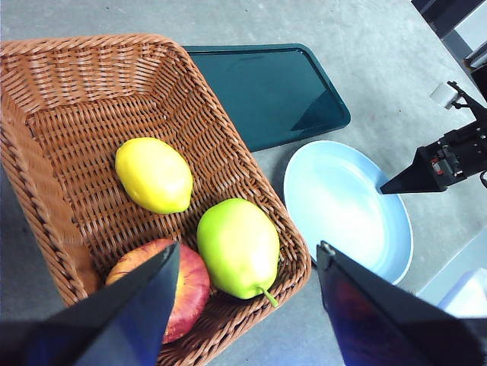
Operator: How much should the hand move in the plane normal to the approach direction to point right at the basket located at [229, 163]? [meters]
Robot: left: 0.020 m, down: 0.033 m
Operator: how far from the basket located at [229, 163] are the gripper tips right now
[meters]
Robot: approximately 0.226 m
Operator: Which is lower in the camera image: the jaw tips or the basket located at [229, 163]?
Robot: the jaw tips
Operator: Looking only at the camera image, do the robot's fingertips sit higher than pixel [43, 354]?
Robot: yes
